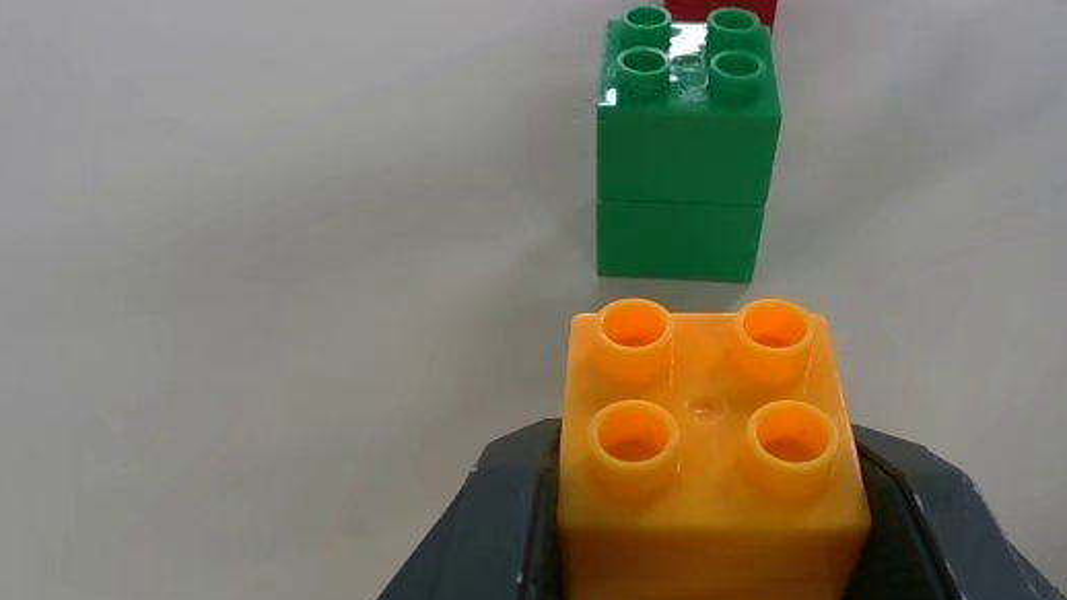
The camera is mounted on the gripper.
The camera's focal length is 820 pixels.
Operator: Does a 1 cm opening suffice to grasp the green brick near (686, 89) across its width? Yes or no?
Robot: no
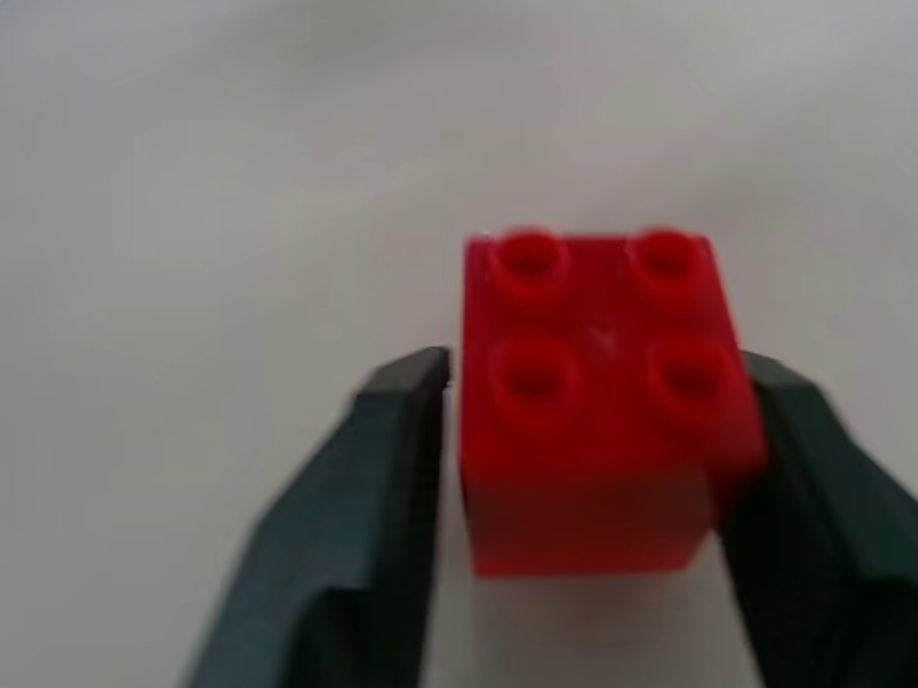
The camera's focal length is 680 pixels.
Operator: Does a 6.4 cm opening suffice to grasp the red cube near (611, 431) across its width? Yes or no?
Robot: yes
